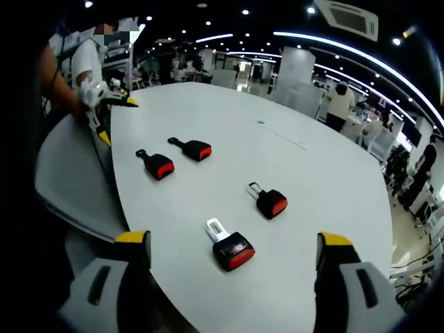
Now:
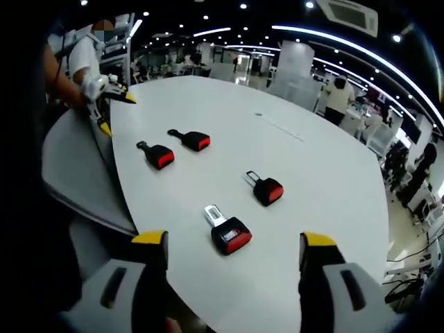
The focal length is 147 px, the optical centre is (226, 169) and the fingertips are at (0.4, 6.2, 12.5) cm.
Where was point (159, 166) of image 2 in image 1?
[159, 177]
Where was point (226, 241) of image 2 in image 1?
[228, 257]
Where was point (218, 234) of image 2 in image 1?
[220, 250]
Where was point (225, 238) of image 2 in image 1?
[227, 254]
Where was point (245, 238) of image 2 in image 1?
[248, 254]
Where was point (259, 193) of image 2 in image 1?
[262, 206]
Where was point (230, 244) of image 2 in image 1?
[232, 260]
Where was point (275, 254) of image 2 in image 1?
[279, 269]
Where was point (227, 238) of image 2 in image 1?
[230, 254]
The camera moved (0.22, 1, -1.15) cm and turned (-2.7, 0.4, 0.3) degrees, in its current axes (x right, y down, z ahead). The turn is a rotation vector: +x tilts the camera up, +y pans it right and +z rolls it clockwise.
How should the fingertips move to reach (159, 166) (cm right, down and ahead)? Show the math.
Same point in image 1: (159, 177)
Lens distortion: small
Without the rotation = (159, 177) rotated by (2.7, -0.4, -0.3) degrees = (158, 170)
Shift in y = 170 − 166 = 4 px, too small to triangulate
Depth by eye ≈ 30.9 cm
Right of the camera ≈ -15.2 cm
Down from the camera ≈ -0.7 cm
From the fingertips = (right, down, depth) − fingertips = (-15.2, -0.7, 30.9) − (0.4, 6.2, 12.5) = (-15.6, -6.9, 18.4) cm
Between the fingers? no
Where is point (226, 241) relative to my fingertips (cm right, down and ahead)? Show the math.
Same point in image 1: (228, 257)
Lens distortion: too large to triangulate
Depth by eye ≈ 19.2 cm
Right of the camera ≈ 0.0 cm
Down from the camera ≈ 10.2 cm
From the fingertips = (right, down, depth) − fingertips = (0.0, 10.2, 19.2) − (0.4, 6.2, 12.5) = (-0.4, 4.0, 6.7) cm
Between the fingers? no
